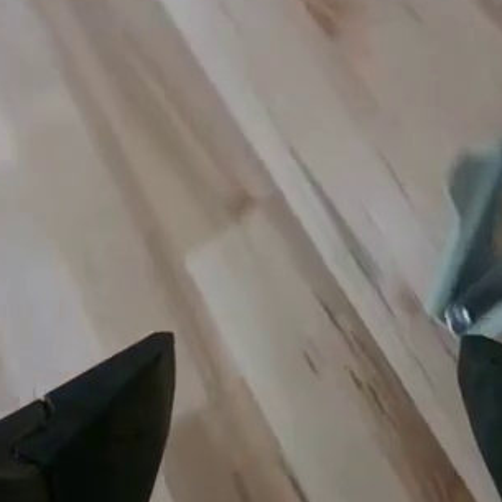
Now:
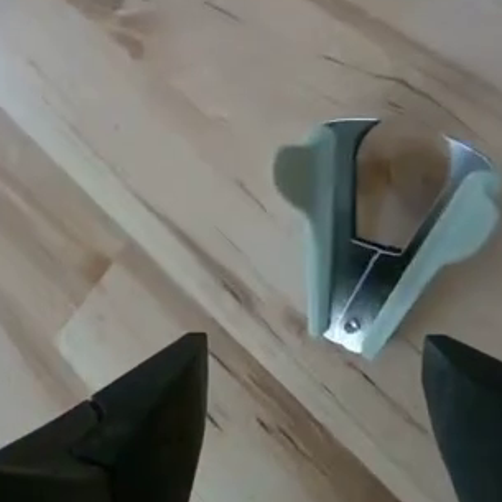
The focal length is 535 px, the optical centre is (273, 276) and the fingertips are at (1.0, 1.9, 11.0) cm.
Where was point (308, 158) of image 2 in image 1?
[476, 173]
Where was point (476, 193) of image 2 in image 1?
out of view
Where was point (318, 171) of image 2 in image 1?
[480, 185]
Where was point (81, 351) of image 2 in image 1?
[207, 271]
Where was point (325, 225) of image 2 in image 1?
[469, 229]
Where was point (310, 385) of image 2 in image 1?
[406, 358]
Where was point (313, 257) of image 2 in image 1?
[451, 252]
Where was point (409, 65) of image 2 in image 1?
out of view
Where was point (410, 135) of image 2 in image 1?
out of view
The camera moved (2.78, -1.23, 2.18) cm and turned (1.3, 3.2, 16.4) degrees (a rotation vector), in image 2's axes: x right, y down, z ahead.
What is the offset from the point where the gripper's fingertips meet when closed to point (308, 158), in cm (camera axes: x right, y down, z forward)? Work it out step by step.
In image 1: (476, 173)
Lens distortion: small
Without the rotation = (476, 173) rotated by (-1.3, -3.2, -16.4) degrees = (407, 139)
Shift in x = 407 - 308 = 99 px
Pixels from centre = 407 - 273 = 134 px
Depth = (focal length * move right - pixels from centre * move ahead) / shift = (535 * 2.78 - 134 * 2.18) / 99 = (1487.3 - 292.12) / 99 = 1195.18 / 99 = 12.1 cm
Right of the camera = (x - centre x) * depth / focal length = (308 - 273) * 12.1 / 535 = 0.8 cm
Down from the camera = (y - centre y) * depth / focal length = (158 - 276) * 12.1 / 535 = -2.7 cm
From the fingertips = (right, down, depth) - fingertips = (0.8, -2.7, 12.1) - (1.0, 1.9, 11.0) = (-0.2, -4.6, 1.1) cm
Between the fingers? no
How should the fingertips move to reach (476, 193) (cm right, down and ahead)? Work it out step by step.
In image 1: out of view, so can't triangulate
Depth ~ 11.4 cm
Right of the camera = (x - centre x) * depth / focal length = (476 - 273) * 11.4 / 535 = 4.3 cm
Down from the camera = (y - centre y) * depth / focal length = (193 - 276) * 11.4 / 535 = -1.8 cm
From the fingertips = (right, down, depth) - fingertips = (4.3, -1.8, 11.4) - (1.0, 1.9, 11.0) = (3.3, -3.7, 0.4) cm
Between the fingers? no
